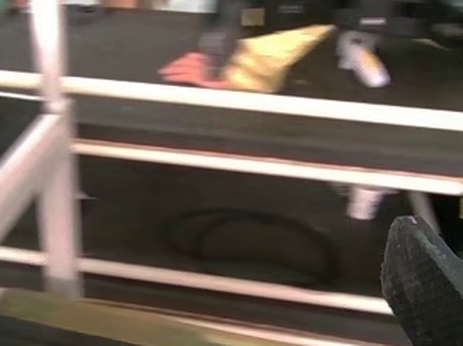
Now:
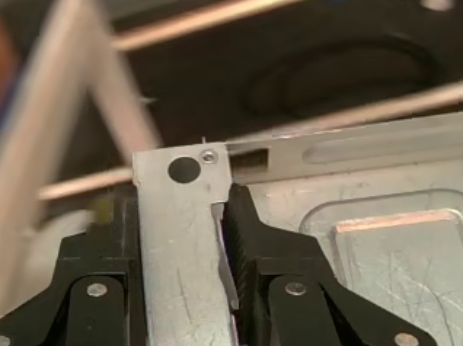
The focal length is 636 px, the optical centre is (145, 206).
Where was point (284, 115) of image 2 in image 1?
[194, 260]
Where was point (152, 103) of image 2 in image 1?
[86, 201]
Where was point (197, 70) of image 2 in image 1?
[137, 187]
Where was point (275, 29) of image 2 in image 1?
[218, 180]
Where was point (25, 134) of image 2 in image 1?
out of view
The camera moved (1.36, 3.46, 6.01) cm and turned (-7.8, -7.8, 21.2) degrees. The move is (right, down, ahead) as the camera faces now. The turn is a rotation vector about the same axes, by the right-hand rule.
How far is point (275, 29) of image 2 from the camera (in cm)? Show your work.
Match in image 1: (218, 180)
Lens distortion: small
With the camera's turn undone = (218, 180) rotated by (7.8, 7.8, -21.2) degrees = (276, 50)
Parallax in y = 50 - 29 = 21 px
Pixels from centre = 50 - 206 = -156 px
Depth = (focal length × move down - pixels from centre × move ahead) / parallax = (636 × 3.46 - (-156) × 6.01) / 21 = (2200.56 - (-937.56)) / 21 = 3138.12 / 21 = 149.4 cm
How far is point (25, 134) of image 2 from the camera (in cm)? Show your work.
Match in image 1: out of view, so can't triangulate
Estimated depth ≈ 39.9 cm
